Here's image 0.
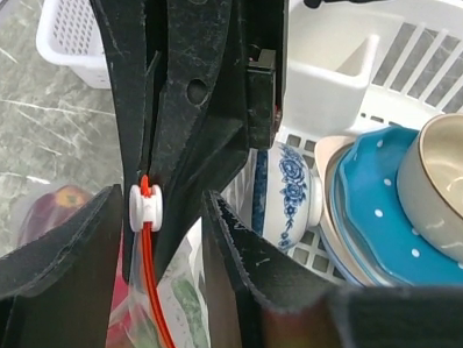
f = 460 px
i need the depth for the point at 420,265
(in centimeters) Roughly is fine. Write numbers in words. Forty-two centimetres.
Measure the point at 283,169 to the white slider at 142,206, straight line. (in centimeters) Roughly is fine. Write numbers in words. Twenty-six centimetres.
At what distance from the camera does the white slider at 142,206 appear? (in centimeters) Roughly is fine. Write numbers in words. Sixteen centimetres.
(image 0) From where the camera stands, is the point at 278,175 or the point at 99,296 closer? The point at 99,296.
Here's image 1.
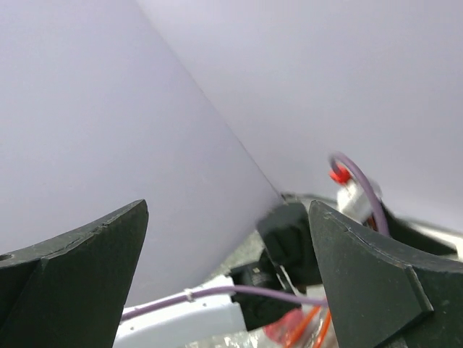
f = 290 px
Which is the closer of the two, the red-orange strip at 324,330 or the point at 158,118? The red-orange strip at 324,330.
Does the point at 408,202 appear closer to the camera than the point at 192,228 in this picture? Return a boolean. True
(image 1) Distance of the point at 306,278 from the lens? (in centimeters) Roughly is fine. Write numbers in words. Thirty-seven centimetres.
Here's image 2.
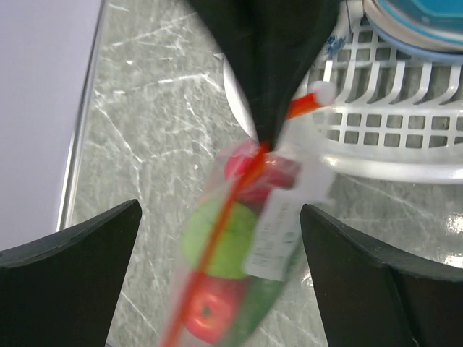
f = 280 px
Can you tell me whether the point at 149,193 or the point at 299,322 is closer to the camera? The point at 299,322.
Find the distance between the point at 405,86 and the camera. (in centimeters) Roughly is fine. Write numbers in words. Thirty-one centimetres.
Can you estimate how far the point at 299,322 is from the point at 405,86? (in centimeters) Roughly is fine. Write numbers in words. Thirty-one centimetres.
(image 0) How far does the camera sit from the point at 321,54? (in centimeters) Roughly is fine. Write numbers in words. Fifty-two centimetres.
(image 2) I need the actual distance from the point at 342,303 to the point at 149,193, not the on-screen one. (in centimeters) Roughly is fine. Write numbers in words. Forty-two centimetres.
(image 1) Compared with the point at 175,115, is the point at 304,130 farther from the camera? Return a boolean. False
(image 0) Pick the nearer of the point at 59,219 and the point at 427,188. The point at 427,188.
